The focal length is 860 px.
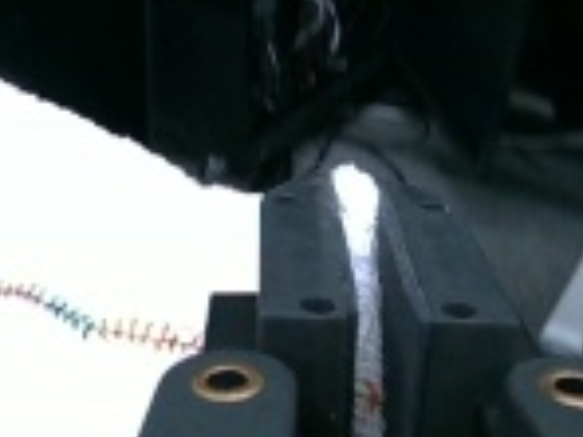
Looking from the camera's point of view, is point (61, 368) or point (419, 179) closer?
point (61, 368)

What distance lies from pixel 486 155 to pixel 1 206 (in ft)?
4.733

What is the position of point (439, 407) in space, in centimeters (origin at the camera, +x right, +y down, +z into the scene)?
(1.3, 1.7, 7.8)

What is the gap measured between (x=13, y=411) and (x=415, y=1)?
1849mm

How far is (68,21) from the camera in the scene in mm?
1418

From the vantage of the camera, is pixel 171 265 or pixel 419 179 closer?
pixel 171 265

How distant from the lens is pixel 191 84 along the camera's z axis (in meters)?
1.523

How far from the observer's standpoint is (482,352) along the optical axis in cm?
7.7

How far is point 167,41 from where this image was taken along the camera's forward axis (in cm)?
143.1

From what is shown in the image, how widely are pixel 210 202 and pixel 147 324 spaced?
21mm

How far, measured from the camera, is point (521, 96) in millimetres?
1957

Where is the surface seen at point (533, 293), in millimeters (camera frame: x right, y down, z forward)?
(418, 129, 1484)

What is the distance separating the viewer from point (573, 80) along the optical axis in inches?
73.74

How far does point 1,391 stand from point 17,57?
1.440 metres

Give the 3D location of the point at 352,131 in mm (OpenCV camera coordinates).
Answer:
(137, -195, 1933)

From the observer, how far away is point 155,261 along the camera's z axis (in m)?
0.119

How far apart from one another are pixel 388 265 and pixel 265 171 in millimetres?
1649

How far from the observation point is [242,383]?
0.072 meters

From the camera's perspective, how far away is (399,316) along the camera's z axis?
0.086m
